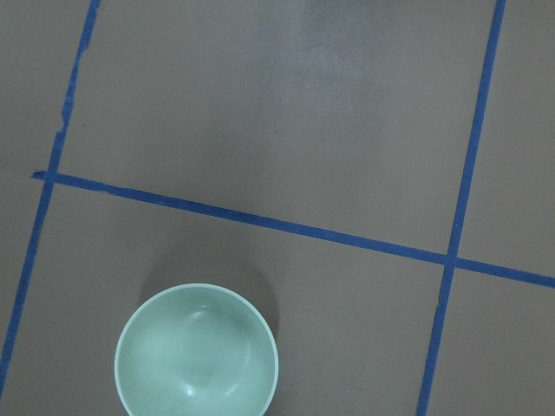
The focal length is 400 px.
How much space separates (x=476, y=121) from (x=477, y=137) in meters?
0.02

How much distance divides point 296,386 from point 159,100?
309mm

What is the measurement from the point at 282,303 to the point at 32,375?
24.8 cm

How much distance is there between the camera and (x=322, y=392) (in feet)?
1.26

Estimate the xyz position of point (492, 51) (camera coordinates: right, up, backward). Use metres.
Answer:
(0.215, 0.156, -0.401)

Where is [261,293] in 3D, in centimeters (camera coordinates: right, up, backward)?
(-1.7, -8.4, -38.8)

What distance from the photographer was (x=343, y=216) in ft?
1.28

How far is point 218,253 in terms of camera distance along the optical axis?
1.276 ft

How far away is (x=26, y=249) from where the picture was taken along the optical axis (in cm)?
38.7

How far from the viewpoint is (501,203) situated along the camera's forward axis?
0.39 metres

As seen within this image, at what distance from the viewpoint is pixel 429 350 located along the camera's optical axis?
1.265 feet

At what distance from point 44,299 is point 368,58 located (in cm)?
39.4

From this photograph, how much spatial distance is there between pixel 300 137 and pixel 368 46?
0.11 meters

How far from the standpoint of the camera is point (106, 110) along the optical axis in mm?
395

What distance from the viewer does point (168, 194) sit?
0.39 m

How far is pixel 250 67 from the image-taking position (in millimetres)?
398

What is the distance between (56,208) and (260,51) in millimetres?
252

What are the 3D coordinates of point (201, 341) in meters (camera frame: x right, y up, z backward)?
(-0.072, -0.127, -0.377)
